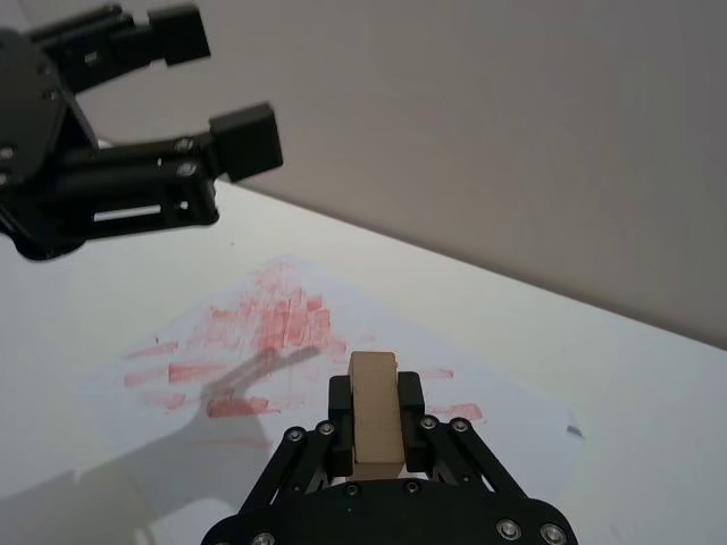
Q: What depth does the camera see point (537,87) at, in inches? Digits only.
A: 12.0
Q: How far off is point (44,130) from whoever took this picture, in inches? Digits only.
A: 5.1
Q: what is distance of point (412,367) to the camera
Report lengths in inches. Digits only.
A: 12.4
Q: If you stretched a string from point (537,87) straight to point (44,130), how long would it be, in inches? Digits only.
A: 11.3
